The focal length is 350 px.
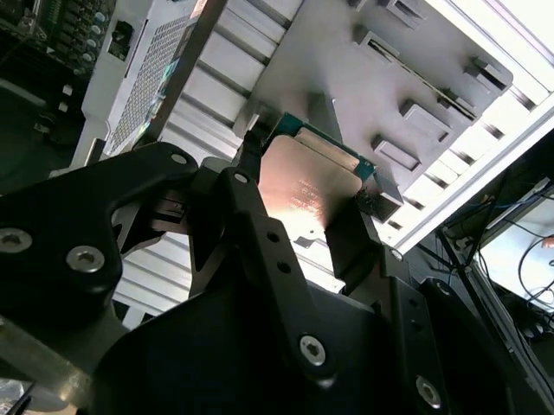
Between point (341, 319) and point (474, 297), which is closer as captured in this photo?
point (341, 319)

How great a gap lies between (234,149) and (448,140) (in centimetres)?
24.3

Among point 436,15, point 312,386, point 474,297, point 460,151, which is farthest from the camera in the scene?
point 474,297

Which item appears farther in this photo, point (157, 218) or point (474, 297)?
point (474, 297)

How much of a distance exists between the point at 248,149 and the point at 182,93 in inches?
10.66

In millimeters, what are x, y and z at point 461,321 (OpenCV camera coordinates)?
(54, 33, 98)

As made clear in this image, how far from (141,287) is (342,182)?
49.2cm

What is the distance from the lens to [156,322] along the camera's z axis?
0.063 meters

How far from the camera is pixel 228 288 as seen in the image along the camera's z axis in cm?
7.7

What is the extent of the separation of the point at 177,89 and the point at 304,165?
0.260 metres

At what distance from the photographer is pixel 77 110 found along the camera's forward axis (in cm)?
35.3

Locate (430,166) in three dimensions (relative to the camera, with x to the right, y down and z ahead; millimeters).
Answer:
(182, -46, 401)

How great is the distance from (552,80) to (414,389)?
1.359 ft

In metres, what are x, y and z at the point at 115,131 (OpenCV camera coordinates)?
(-0.114, -0.053, 0.244)

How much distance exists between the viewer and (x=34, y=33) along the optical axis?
1.048ft

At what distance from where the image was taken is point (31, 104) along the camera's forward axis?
34.6 centimetres

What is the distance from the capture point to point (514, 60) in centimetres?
33.6

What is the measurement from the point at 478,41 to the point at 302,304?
363mm

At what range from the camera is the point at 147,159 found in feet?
0.324

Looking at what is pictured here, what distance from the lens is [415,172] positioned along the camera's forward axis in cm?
39.1

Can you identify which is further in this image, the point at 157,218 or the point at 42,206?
the point at 157,218

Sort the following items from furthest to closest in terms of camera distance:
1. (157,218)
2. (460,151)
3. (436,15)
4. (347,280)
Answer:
1. (460,151)
2. (436,15)
3. (347,280)
4. (157,218)

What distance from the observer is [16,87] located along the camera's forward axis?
347 millimetres
